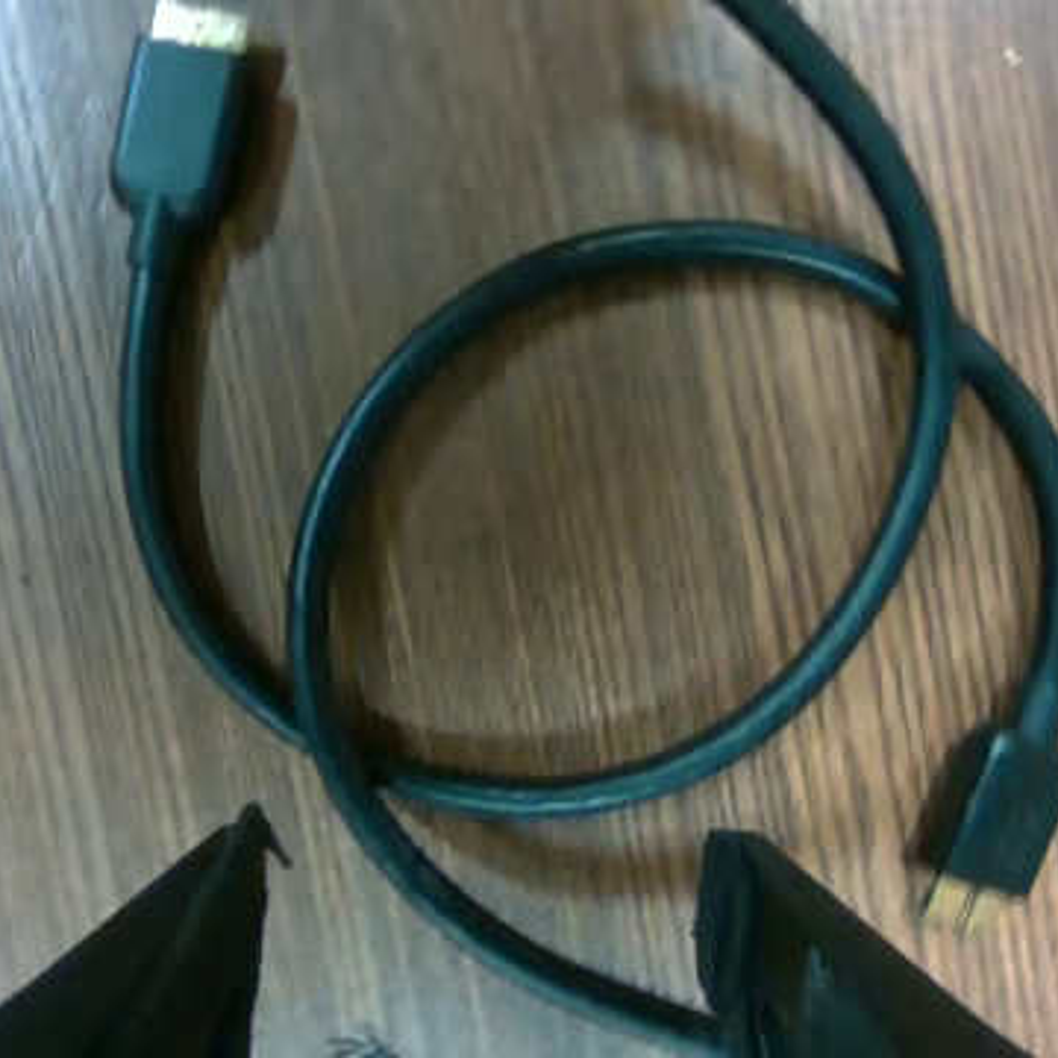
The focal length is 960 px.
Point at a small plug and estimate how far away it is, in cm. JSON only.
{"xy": [1006, 783], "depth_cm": 12.6}
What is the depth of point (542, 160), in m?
0.127
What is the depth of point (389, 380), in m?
0.124
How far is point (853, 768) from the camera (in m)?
0.130
